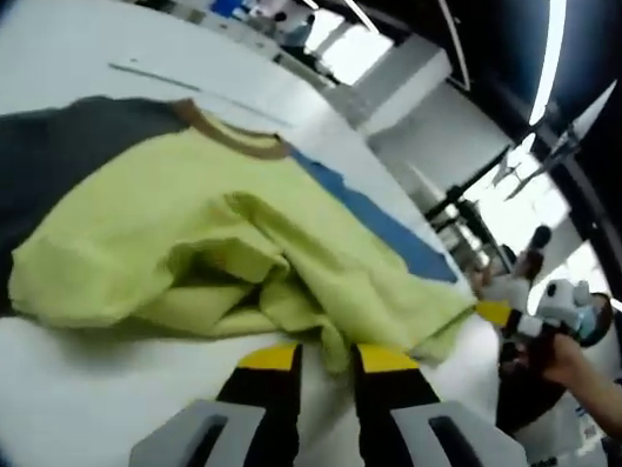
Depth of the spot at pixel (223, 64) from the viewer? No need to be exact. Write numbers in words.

thirty-eight centimetres

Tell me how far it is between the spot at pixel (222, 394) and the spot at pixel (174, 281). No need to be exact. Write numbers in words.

five centimetres

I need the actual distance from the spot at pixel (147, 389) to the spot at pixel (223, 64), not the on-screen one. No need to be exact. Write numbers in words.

fifty-one centimetres

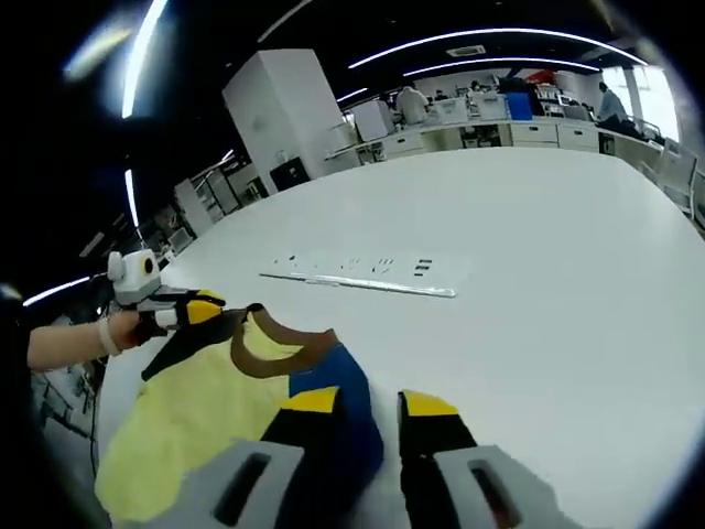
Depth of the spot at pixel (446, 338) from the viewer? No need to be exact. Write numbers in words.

fifteen centimetres

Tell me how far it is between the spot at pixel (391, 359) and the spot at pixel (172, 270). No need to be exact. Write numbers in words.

one hundred eighteen centimetres

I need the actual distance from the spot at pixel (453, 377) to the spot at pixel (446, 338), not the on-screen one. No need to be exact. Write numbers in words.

three centimetres

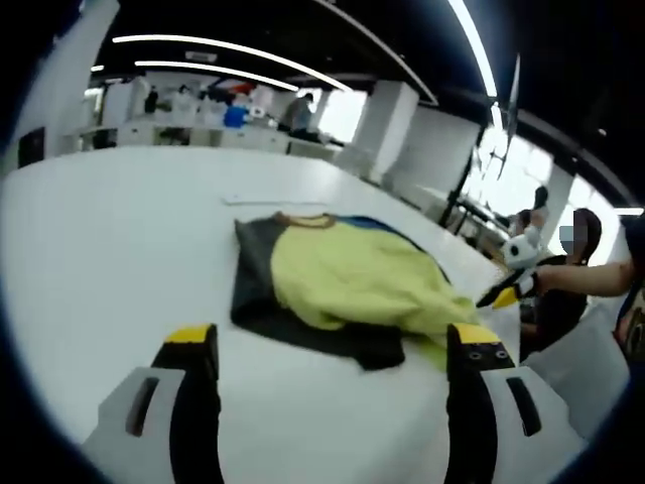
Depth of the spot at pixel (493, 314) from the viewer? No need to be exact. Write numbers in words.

thirty-three centimetres

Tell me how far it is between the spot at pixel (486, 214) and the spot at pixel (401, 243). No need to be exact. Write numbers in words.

sixty-five centimetres

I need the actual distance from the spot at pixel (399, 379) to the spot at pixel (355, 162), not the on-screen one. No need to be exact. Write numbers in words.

two hundred eighty-three centimetres

